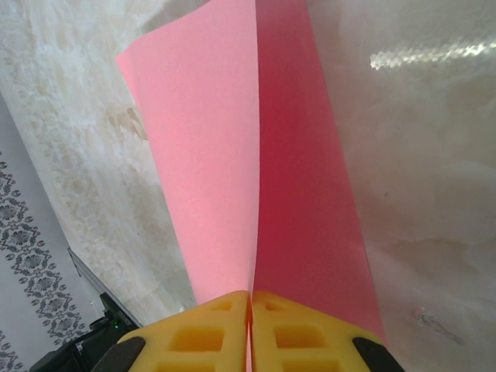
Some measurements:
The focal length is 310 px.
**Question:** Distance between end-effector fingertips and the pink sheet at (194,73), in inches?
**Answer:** 4 in, roughly.

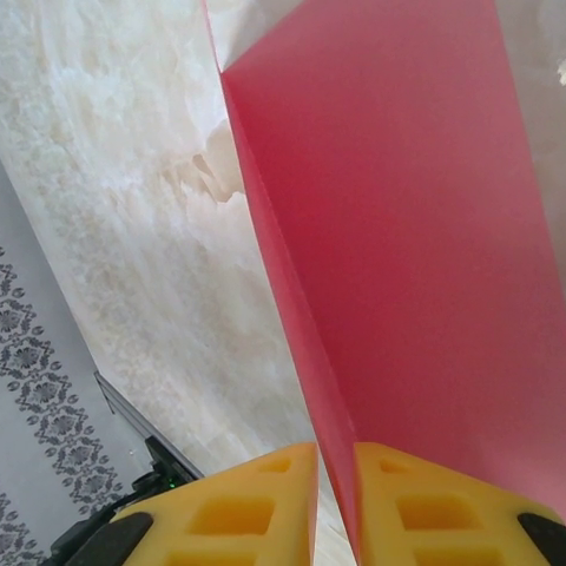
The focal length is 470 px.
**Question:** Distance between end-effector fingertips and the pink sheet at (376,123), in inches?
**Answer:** 3 in, roughly.

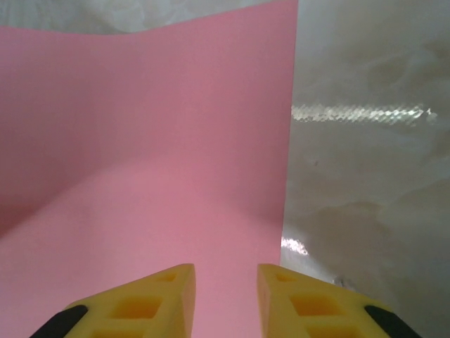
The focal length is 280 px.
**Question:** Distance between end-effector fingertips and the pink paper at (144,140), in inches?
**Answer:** 3 in, roughly.

